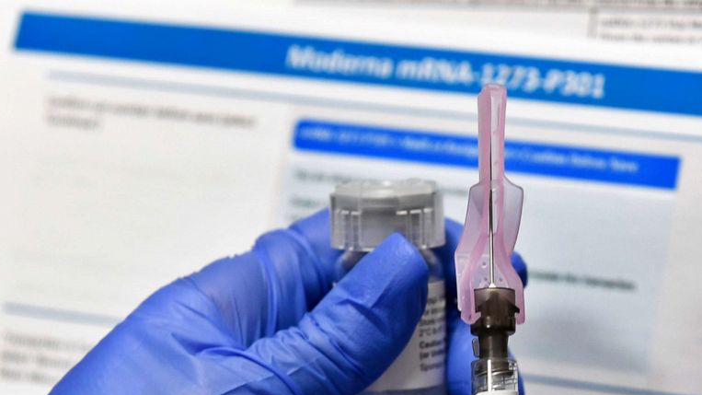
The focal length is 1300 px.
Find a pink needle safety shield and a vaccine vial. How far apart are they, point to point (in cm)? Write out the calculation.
Pink needle safety shield: pixel (489, 215), depth ≈ 29.4 cm
Vaccine vial: pixel (424, 232), depth ≈ 31.7 cm
Offset in the image plane ≈ 1.5 cm
Depth offset = 31.7 - 29.4 = 2.3 cm
Straight-line distance = sqrt(offset in the image plane^2 + depth offset^2) = sqrt(1.5^2 + 2.3^2) = 2.7 cm
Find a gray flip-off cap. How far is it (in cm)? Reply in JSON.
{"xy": [385, 214], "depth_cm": 31.2}
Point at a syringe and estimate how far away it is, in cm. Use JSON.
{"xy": [490, 275], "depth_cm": 29.4}
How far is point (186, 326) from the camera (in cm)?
31.9
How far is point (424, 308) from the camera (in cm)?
31.4
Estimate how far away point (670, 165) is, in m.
0.381
